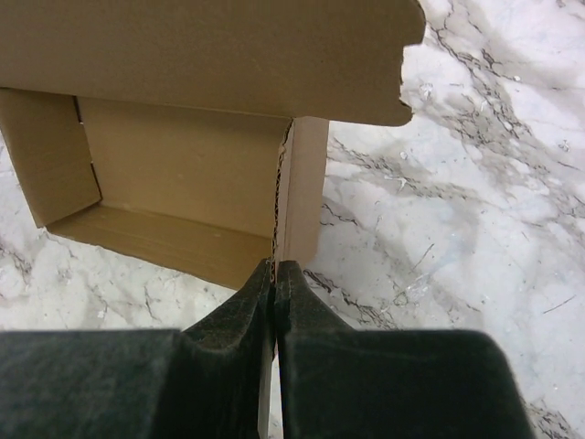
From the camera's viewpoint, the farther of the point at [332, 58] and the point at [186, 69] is the point at [186, 69].
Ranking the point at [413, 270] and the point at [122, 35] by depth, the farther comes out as the point at [413, 270].
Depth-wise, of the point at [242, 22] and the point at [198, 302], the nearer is the point at [242, 22].
